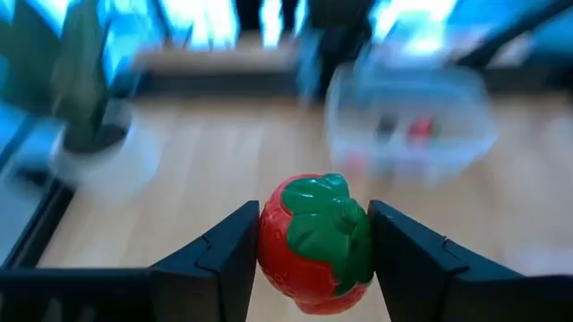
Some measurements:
I want to know how far point column 318, row 117 is from the camera.
A: 18.6 cm
B: 28.6 cm
C: 44.0 cm
C
Guess how far point column 169, row 156 is from the lens.
A: 40.7 cm
B: 275.4 cm
C: 145.7 cm
D: 77.0 cm
A
Estimate depth: point column 332, row 55.
A: 21.0 cm
B: 10.4 cm
C: 42.3 cm
C
